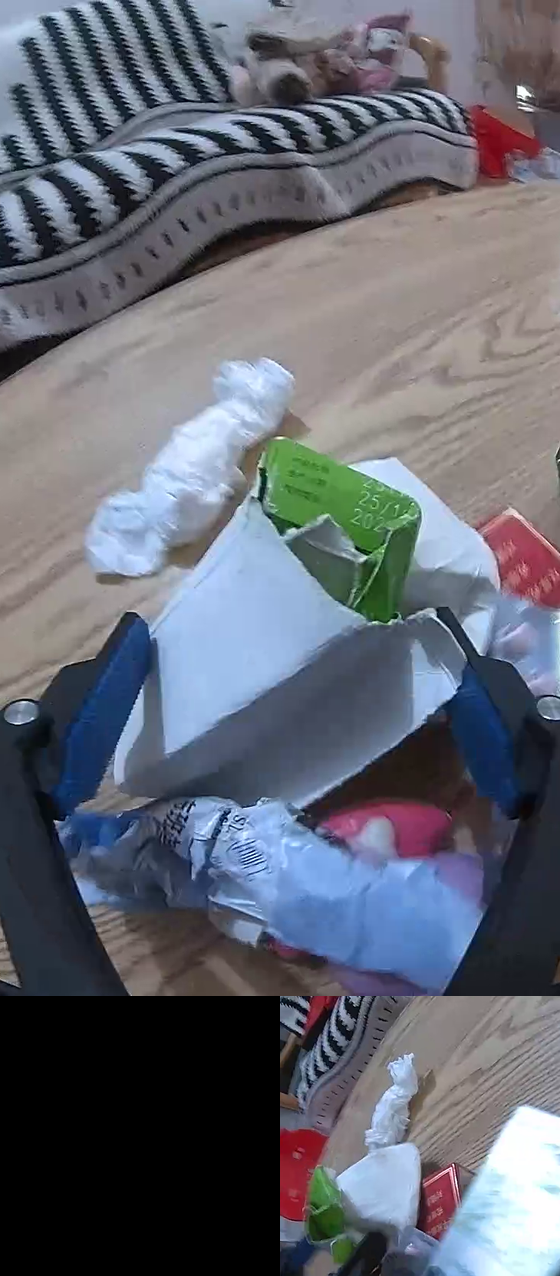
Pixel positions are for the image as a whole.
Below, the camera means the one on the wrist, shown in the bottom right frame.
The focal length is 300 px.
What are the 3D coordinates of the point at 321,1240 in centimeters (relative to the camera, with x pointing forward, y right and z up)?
(17.3, -6.4, -6.1)

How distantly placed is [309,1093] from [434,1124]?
2.867ft

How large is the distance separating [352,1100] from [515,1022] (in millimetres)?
340

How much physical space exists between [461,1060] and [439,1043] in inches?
1.96

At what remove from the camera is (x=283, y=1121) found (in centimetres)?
159.0

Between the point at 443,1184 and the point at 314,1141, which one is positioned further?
the point at 314,1141

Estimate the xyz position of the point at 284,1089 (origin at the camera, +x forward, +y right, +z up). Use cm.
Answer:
(115.7, -57.6, 21.4)

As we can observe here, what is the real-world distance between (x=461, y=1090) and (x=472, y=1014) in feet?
0.235

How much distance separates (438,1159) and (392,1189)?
0.053m

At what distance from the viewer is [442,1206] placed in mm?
157

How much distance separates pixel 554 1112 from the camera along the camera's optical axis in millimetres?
137

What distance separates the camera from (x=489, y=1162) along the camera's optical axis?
0.416ft

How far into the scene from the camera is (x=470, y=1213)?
12.4cm

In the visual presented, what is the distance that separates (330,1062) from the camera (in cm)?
89.6

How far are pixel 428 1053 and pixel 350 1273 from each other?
20.1 cm

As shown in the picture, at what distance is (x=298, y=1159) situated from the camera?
107.2cm

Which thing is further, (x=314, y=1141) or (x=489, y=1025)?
(x=314, y=1141)

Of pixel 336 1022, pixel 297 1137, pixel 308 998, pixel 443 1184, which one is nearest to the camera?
pixel 443 1184

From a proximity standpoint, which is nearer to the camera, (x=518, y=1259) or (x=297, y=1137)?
(x=518, y=1259)

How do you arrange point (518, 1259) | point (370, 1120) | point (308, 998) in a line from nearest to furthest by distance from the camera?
1. point (518, 1259)
2. point (370, 1120)
3. point (308, 998)

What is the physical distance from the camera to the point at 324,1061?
906 millimetres

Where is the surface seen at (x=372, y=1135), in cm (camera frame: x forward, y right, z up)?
(26.8, -4.3, 0.1)

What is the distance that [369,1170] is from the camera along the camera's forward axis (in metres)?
0.183
